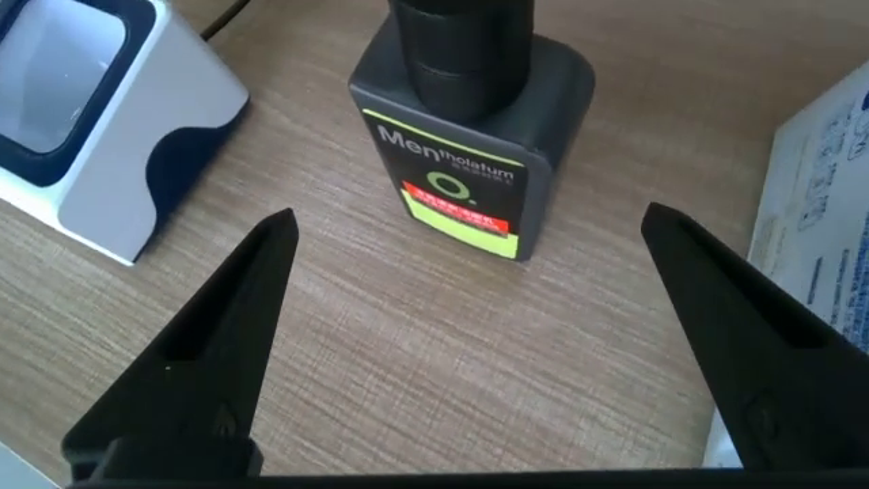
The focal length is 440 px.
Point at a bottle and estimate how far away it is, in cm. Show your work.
Location: (470, 112)
Endpoints: (356, 66), (566, 148)
Size in the image = sqrt((566 - 356)**2 + (148 - 66)**2) = 225 px
Actual size ~ 6.0 cm
Depth = focal length * actual size / size in the image = 440 * 6.0 / 225 = 11.7 cm
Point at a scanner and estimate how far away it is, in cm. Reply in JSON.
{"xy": [83, 105], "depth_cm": 18.1}
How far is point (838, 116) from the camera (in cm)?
16.4
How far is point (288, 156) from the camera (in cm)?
23.2
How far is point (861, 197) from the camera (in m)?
0.134
